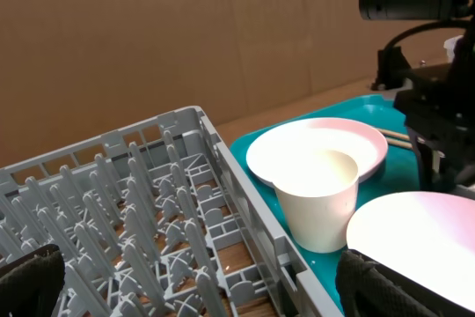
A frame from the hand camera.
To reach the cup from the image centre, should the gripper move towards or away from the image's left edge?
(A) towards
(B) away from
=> B
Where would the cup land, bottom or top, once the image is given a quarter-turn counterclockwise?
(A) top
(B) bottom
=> A
